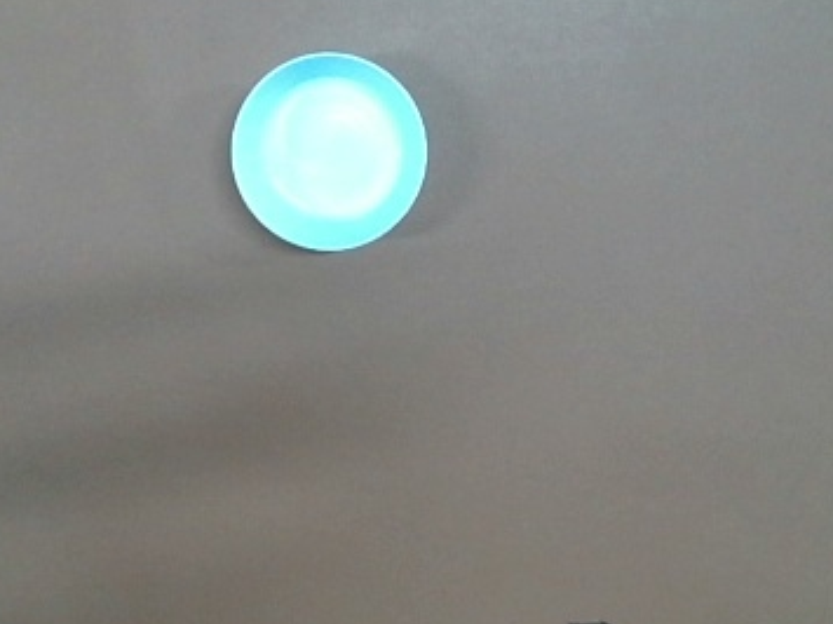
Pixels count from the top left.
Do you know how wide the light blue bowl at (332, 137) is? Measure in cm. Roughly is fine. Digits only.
12
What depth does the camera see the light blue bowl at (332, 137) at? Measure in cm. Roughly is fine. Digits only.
58
